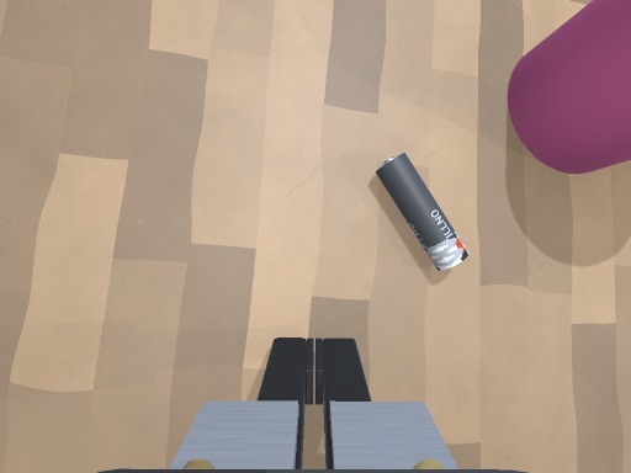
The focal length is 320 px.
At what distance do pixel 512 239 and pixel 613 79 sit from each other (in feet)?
0.227

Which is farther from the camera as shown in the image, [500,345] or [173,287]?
[500,345]

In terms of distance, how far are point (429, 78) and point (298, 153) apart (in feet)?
0.243

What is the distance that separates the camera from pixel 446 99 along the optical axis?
0.152 m

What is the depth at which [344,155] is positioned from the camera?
0.140m

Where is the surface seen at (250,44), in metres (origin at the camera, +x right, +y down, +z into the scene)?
(-0.028, -0.082, 0.138)

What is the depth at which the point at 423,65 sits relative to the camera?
152 mm

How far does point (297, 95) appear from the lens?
13.9 cm

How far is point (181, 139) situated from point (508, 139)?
0.150m

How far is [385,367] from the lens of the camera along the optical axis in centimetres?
13.3

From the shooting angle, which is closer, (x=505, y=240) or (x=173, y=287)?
(x=173, y=287)

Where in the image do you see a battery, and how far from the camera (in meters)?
(422, 212), 0.129 meters

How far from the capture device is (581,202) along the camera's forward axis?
6.28 inches

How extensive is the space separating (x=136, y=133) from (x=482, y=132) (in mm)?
153

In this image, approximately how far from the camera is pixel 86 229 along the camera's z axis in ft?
0.389

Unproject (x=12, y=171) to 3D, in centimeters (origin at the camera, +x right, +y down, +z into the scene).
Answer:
(-10.9, -2.3, 11.6)

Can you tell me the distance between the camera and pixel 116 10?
0.423 ft
